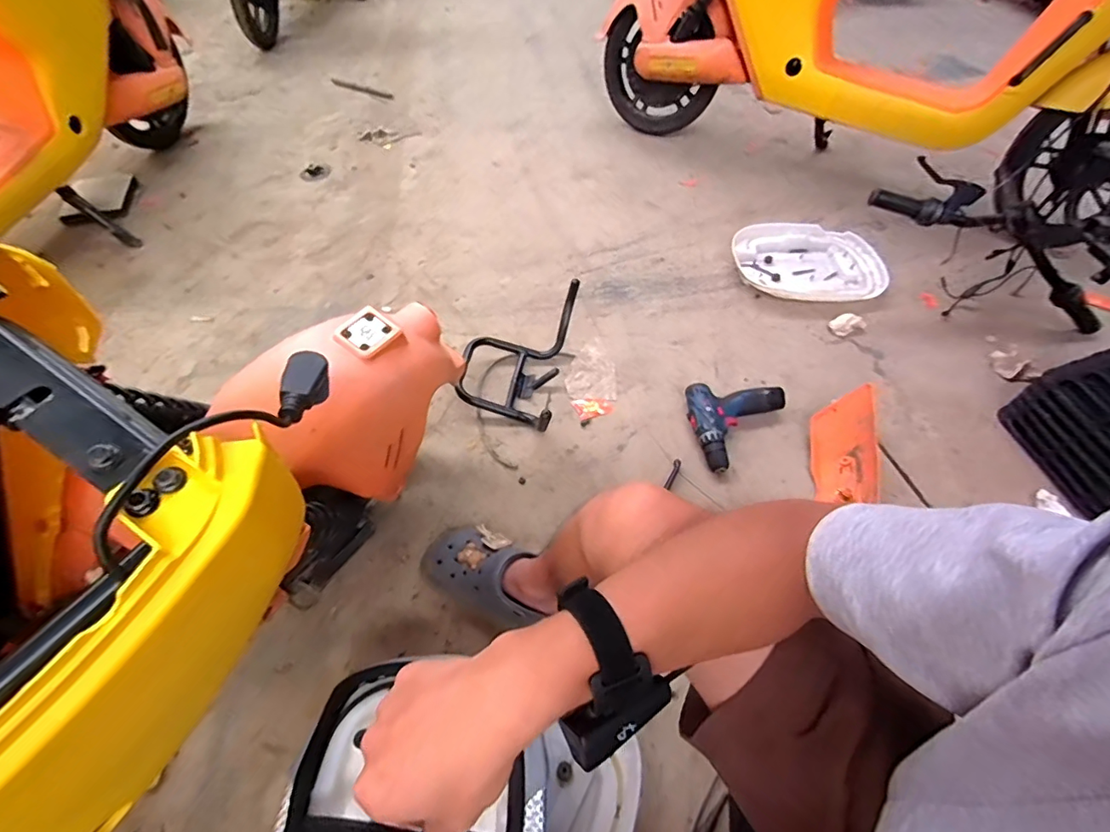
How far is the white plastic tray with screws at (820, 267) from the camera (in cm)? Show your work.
Edges: (733, 259), (885, 266)
True size ~ 38.6 cm
Size in the image = sqrt((885 - 733)**2 + (266 - 259)**2) = 152 px
Focal length ~ 490 px
Distance = focal length * true size / size in the image = 490 * 38.6 / 152 = 124.4 cm
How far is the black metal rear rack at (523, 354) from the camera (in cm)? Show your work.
Edges: (574, 278), (540, 431)
True size ~ 31.7 cm
Size in the image = sqrt((574 - 540)**2 + (431 - 278)**2) = 157 px
Distance = focal length * true size / size in the image = 490 * 31.7 / 157 = 98.9 cm
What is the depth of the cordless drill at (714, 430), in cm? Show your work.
Edges: (685, 402), (785, 402)
True size ~ 19.6 cm
Size in the image = 785 - 685 = 100 px
Distance = focal length * true size / size in the image = 490 * 19.6 / 100 = 96.0 cm
